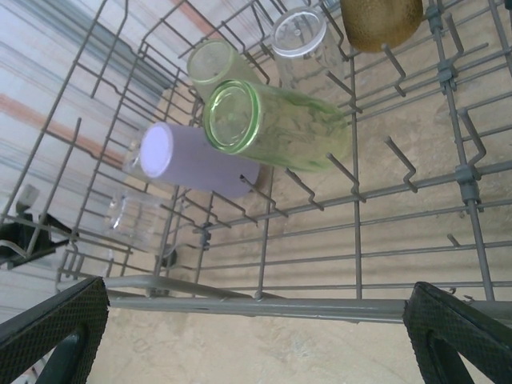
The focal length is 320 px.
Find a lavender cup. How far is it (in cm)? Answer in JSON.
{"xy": [196, 164], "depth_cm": 33.9}
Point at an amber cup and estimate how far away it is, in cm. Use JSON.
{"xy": [380, 20], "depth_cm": 28.4}
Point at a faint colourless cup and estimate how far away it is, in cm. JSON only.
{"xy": [136, 220], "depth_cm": 41.8}
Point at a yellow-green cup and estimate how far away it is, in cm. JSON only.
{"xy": [276, 132], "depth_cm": 25.6}
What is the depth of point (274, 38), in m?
0.32
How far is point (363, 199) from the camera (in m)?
0.30
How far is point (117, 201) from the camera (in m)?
0.42
